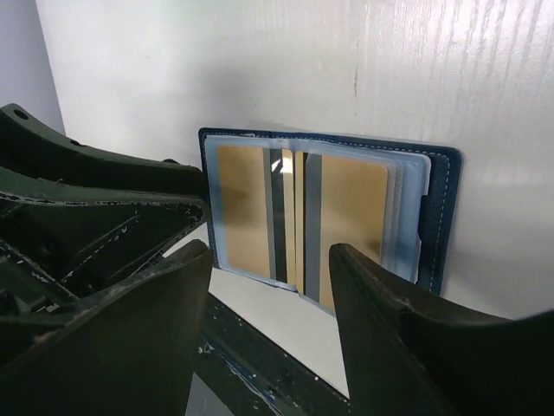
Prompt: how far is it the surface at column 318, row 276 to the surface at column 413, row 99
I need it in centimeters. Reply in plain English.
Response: Measured in 3D, the distance from the surface at column 318, row 276 to the surface at column 413, row 99 is 10.3 cm.

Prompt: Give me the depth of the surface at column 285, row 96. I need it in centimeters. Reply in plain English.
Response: From where the picture was taken, the surface at column 285, row 96 is about 18.5 cm away.

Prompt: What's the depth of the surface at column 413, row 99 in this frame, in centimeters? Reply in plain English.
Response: The camera sees the surface at column 413, row 99 at a depth of 13.6 cm.

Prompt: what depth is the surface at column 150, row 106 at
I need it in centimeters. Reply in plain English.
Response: The range from the camera to the surface at column 150, row 106 is 30.6 cm.

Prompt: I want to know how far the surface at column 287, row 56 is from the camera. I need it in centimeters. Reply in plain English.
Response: The distance between the lens and the surface at column 287, row 56 is 17.6 cm.

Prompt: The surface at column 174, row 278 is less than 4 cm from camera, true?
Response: no

